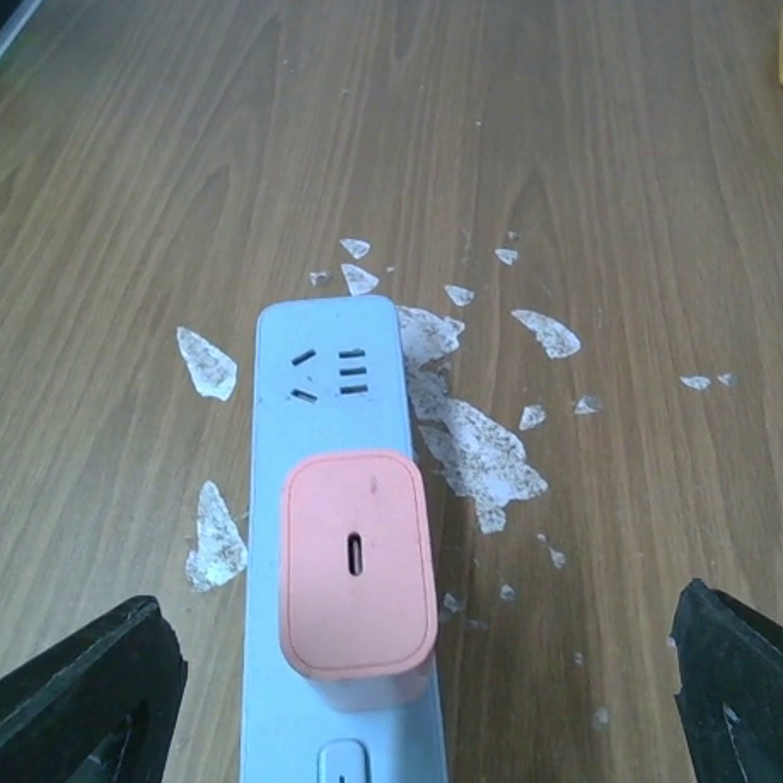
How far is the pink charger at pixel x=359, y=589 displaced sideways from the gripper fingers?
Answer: Left 0.5 inches.
